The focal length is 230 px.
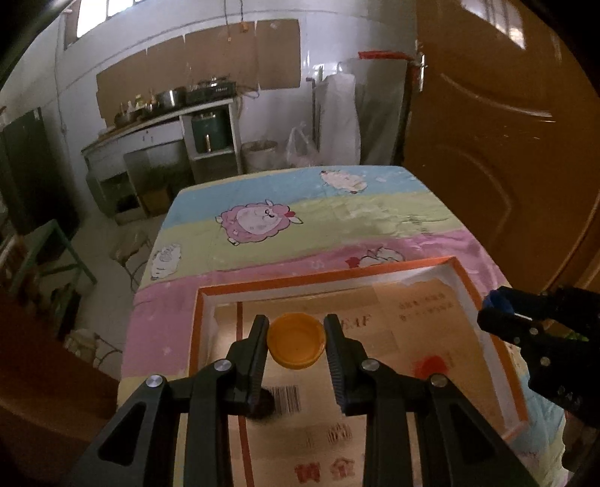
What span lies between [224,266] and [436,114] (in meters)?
0.894

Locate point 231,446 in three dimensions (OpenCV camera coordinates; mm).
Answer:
(-56, 154, 140)

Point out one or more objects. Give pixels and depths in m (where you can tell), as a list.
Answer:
- pastel sheep-print cloth (300, 209): 0.363 m
- red cap (431, 365): 0.169 m
- orange bottle cap (295, 343): 0.114 m
- orange-rimmed shallow box (326, 276): 0.232 m
- brown door (506, 150)

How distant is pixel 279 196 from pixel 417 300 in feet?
0.935

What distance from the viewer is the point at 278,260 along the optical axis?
289 millimetres

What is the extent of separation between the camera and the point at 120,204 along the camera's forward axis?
1445 mm

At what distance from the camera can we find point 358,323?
220 millimetres

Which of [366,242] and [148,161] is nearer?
[366,242]

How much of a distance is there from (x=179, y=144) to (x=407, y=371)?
1.848 meters

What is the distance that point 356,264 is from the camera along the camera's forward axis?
0.278m

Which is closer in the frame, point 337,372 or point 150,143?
point 337,372

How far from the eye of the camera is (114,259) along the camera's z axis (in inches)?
34.48

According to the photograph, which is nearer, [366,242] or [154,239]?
[366,242]

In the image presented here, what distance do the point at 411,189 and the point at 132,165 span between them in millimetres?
1777

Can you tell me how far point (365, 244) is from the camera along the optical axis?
0.302m

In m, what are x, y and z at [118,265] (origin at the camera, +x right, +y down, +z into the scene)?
(-1.188, 0.023, 1.188)

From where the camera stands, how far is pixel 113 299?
1.014 meters

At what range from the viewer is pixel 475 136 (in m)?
0.466
